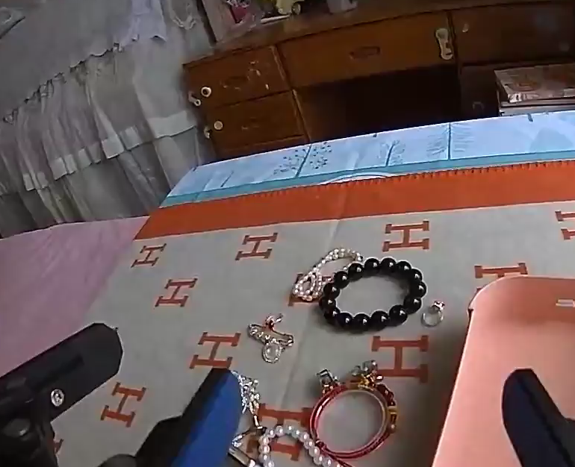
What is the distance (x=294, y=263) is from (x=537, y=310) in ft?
0.832

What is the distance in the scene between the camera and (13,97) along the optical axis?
5.830 ft

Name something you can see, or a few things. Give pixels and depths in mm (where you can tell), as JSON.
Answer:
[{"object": "black beaded bracelet", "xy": [372, 293]}, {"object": "pink rounded-corner open tray", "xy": [475, 412], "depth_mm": 266}, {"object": "red-and-gold bangle", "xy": [355, 407]}]

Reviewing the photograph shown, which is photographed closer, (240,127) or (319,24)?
(319,24)

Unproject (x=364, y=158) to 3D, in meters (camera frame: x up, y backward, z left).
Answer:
(0.103, -0.612, -0.104)

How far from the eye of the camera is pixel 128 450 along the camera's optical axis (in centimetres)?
35.5

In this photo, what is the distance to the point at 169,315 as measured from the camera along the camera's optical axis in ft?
1.594

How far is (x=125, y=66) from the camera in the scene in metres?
1.436

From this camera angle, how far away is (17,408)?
0.095 m

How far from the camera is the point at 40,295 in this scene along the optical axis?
3.058 ft

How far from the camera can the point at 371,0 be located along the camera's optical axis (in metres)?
1.341

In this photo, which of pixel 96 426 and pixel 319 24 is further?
pixel 319 24

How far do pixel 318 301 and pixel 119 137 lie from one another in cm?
136.2

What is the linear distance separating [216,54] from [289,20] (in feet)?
0.924

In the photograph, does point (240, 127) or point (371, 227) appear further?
point (240, 127)

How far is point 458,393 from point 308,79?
1.198 metres

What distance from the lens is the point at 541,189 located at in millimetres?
426

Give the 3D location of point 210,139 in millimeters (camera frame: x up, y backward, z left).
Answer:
(337, -1623, 283)
